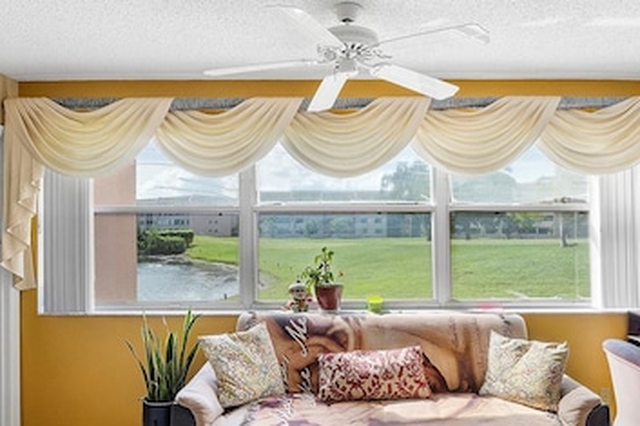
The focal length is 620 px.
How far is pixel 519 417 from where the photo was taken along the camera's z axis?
3.04 m

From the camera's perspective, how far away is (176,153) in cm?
413

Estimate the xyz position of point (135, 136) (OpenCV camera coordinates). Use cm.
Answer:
(-120, -49, 411)

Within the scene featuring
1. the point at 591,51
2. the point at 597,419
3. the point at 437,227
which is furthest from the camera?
the point at 437,227

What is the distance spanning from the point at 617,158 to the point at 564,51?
0.88 metres

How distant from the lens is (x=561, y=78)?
416 centimetres

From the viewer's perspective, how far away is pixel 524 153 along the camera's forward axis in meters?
4.22

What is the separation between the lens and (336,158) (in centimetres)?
409

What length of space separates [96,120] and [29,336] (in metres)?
1.52

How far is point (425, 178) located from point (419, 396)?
1565mm

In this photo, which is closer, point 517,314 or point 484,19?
point 484,19

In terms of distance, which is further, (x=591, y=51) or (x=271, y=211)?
(x=271, y=211)

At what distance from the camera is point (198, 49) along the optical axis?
365 centimetres

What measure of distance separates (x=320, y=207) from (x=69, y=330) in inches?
74.2

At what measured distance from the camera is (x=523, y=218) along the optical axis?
4315mm

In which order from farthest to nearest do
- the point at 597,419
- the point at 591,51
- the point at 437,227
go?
the point at 437,227 > the point at 591,51 > the point at 597,419

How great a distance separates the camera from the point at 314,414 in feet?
10.7

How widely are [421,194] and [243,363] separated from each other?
1.74 metres

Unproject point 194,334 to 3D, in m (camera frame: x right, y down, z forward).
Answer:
(-0.84, 0.83, 4.18)

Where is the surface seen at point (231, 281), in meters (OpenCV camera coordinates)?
(-0.62, 0.49, 4.36)

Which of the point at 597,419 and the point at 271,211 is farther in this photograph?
the point at 271,211

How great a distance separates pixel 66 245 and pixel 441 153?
261cm

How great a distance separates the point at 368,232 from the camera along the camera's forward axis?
4342 mm
